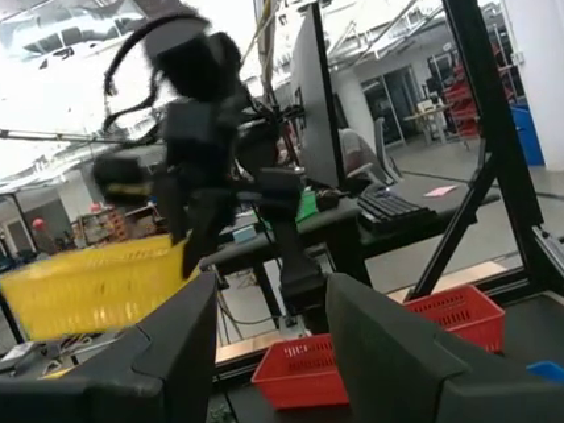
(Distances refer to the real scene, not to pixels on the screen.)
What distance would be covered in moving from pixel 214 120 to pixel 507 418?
32.0cm

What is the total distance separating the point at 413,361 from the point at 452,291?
0.687 m

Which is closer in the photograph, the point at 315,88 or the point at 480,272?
the point at 480,272

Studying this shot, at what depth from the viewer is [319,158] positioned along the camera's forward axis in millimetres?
1187

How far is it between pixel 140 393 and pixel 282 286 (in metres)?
0.666

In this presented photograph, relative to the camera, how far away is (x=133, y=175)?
0.372 metres

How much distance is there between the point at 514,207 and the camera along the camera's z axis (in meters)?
0.719

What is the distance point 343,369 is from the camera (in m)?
0.095

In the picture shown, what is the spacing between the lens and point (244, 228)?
129.1 centimetres

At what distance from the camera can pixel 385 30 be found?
4.944 metres

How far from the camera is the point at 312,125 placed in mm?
1175

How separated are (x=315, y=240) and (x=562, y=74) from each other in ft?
11.947

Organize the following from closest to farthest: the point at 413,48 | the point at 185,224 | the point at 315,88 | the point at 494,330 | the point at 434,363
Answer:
the point at 434,363
the point at 185,224
the point at 494,330
the point at 315,88
the point at 413,48

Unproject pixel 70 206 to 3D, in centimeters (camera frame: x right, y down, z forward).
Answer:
(-243.7, -6.1, 467.4)

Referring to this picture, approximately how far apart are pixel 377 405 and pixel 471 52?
0.728 metres

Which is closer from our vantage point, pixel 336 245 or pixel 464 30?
pixel 464 30

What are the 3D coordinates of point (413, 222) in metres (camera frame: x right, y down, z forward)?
(0.326, 0.027, 1.118)

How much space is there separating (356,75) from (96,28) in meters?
2.842

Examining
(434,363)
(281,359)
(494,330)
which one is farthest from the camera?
(281,359)

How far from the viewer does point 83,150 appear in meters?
4.666

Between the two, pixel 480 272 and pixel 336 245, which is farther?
pixel 336 245

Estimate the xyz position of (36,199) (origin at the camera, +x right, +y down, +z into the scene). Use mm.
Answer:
(-2793, -136, 4563)

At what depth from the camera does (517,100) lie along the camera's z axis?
14.695ft
